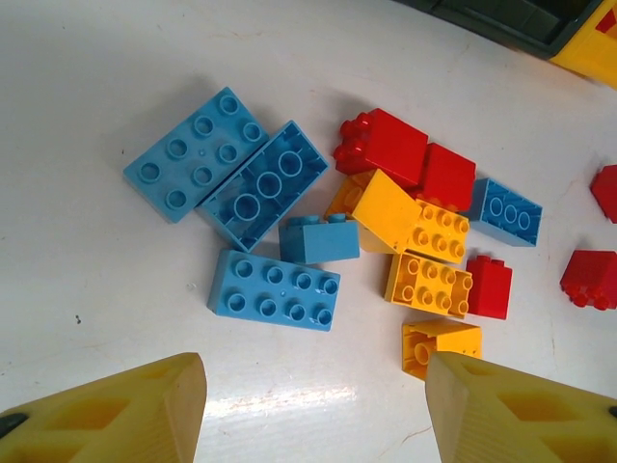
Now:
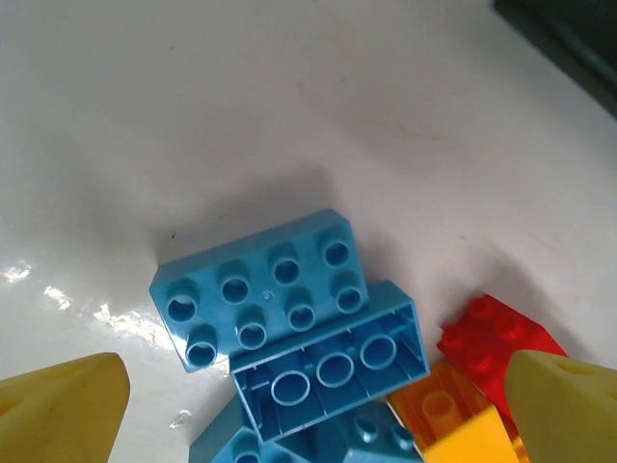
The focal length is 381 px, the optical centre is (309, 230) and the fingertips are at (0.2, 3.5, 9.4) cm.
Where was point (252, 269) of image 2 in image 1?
[183, 134]
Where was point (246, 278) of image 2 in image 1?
[181, 138]
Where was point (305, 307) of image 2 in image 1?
[227, 144]
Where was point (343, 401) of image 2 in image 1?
[285, 203]
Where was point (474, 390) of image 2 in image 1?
[366, 172]
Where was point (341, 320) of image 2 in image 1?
[255, 147]
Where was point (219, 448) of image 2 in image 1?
[222, 272]
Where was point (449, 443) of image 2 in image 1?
[362, 201]
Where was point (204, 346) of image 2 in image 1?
[176, 191]
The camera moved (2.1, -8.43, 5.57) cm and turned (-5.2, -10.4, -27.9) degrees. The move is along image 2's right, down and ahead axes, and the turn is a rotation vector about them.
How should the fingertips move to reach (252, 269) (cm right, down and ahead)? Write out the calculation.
In image 1: (183, 134)
Lens distortion: small
With the camera's turn undone = (183, 134) rotated by (5.2, 10.4, 27.9) degrees = (318, 69)
Disparity in y = 69 - 269 = -200 px
Pixels from centre = 69 - 230 = -161 px
Depth = (focal length * move down - pixels from centre * move ahead) / disparity = (381 * (-8.43) - (-161) * 5.57) / (-200) = (-3211.83 - (-896.77)) / (-200) = -2315.06 / (-200) = 11.6 cm
Right of the camera = (x - centre x) * depth / focal length = (252 - 309) * 11.6 / 381 = -1.7 cm
Down from the camera = (y - centre y) * depth / focal length = (269 - 230) * 11.6 / 381 = 1.2 cm
Offset = (right, down, depth) - fingertips = (-1.7, 1.2, 11.6) - (0.2, 3.5, 9.4) = (-1.9, -2.3, 2.2) cm
Between the fingers? no
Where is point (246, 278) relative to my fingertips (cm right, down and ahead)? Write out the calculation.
In image 1: (181, 138)
Lens distortion: small
With the camera's turn undone = (181, 138) rotated by (5.2, 10.4, 27.9) degrees = (314, 72)
Disparity in y = 72 - 278 = -206 px
Pixels from centre = 72 - 230 = -158 px
Depth = (focal length * move down - pixels from centre * move ahead) / disparity = (381 * (-8.43) - (-158) * 5.57) / (-206) = (-3211.83 - (-880.06)) / (-206) = -2331.77 / (-206) = 11.3 cm
Right of the camera = (x - centre x) * depth / focal length = (246 - 309) * 11.3 / 381 = -1.9 cm
Down from the camera = (y - centre y) * depth / focal length = (278 - 230) * 11.3 / 381 = 1.4 cm
Offset = (right, down, depth) - fingertips = (-1.9, 1.4, 11.3) - (0.2, 3.5, 9.4) = (-2.1, -2.1, 1.9) cm
Between the fingers? no
